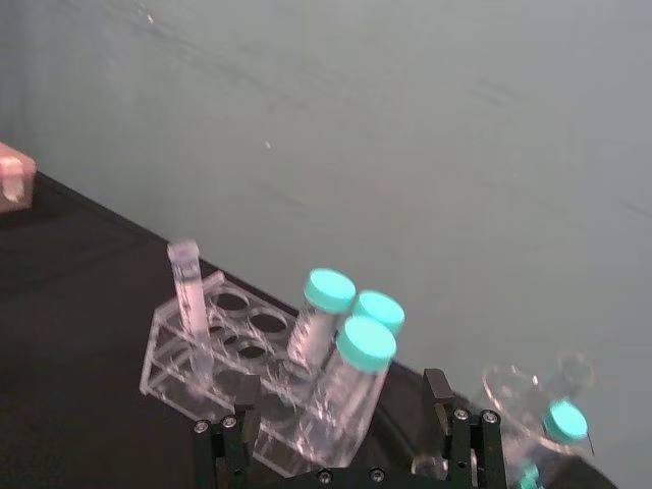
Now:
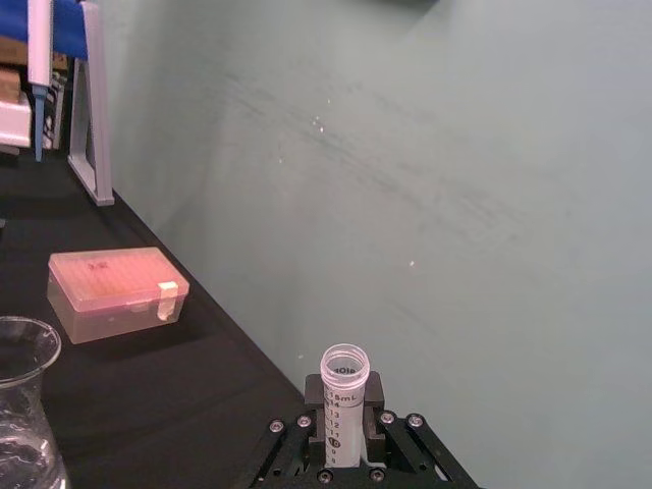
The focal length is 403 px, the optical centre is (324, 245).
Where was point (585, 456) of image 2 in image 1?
[423, 270]
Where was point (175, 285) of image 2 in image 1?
[18, 162]
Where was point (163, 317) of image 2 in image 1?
[11, 197]
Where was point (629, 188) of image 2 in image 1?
[428, 42]
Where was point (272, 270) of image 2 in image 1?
[130, 182]
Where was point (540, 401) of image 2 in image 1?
[388, 237]
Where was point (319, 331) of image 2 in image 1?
[192, 232]
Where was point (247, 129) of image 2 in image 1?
[61, 28]
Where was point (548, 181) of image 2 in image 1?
[369, 45]
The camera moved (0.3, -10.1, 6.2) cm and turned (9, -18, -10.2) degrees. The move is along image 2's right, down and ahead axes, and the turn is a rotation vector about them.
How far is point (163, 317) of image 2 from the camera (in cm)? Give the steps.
Match in image 1: (11, 197)
Lens distortion: small
Without the rotation = (11, 197) rotated by (-9, 18, 10.2) degrees = (186, 228)
Shift in y = 228 - 317 = -89 px
Pixels from centre = 228 - 245 = -17 px
Depth = (focal length * move down - pixels from centre * move ahead) / shift = (403 * (-10.1) - (-17) * 6.2) / (-89) = (-4070.3 - (-105.4)) / (-89) = -3964.9 / (-89) = 44.5 cm
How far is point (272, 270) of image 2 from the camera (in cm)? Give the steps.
Match in image 1: (130, 182)
Lens distortion: small
Without the rotation = (130, 182) rotated by (-9, 18, 10.2) degrees = (278, 229)
Shift in y = 229 - 270 = -41 px
Pixels from centre = 229 - 245 = -16 px
Depth = (focal length * move down - pixels from centre * move ahead) / shift = (403 * (-10.1) - (-16) * 6.2) / (-41) = (-4070.3 - (-99.2)) / (-41) = -3971.1 / (-41) = 96.9 cm
